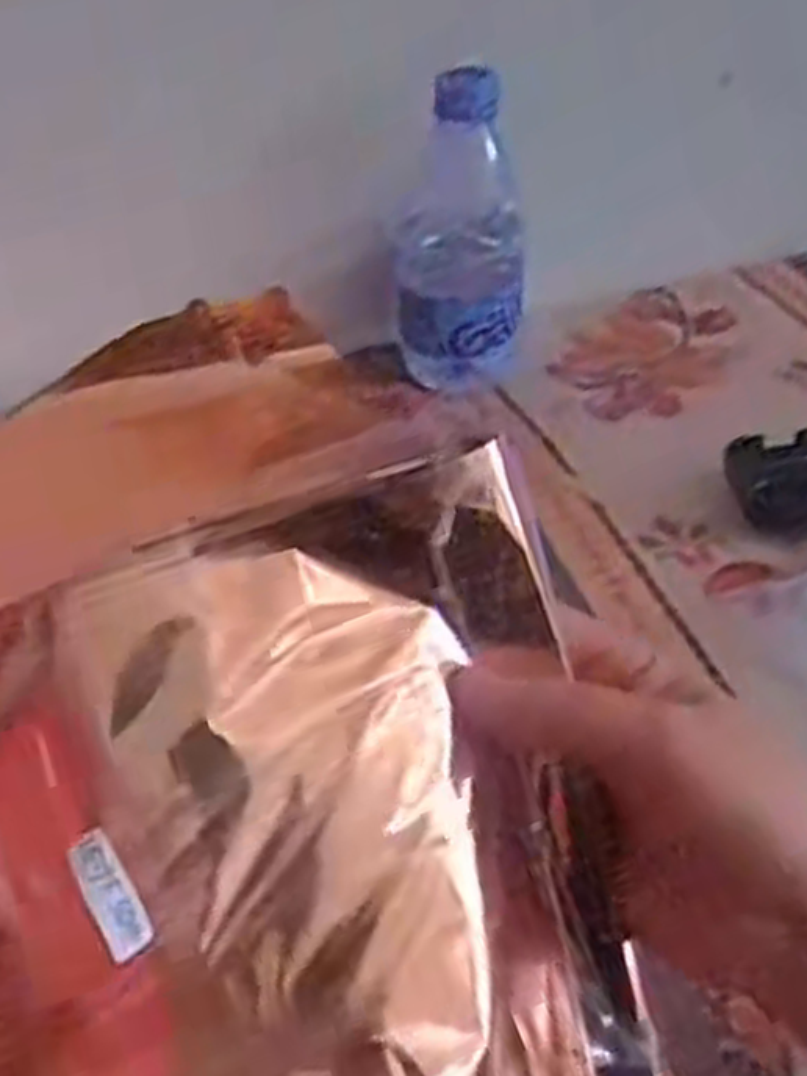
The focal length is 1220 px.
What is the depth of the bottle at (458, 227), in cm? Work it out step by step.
Opposite edges: (456, 66), (456, 390)
True size ~ 17.1 cm
Apparent size = 390 - 66 = 324 px
Depth = focal length * true size / apparent size = 1220 * 17.1 / 324 = 64.4 cm
